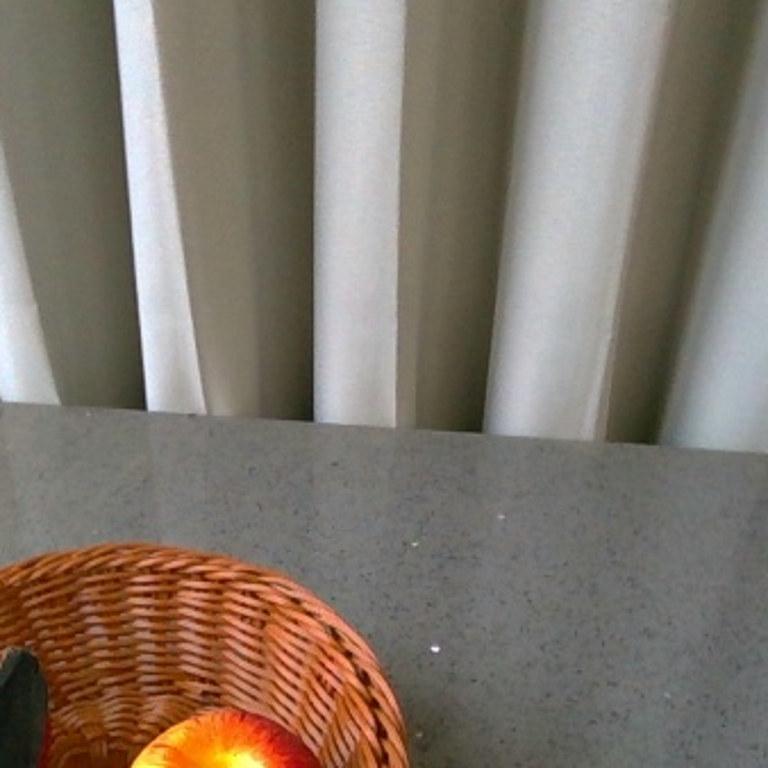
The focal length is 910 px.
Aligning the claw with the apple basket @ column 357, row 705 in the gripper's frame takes 5 millimeters to the right and 167 millimeters down.
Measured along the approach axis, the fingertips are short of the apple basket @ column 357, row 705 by 173 millimeters.
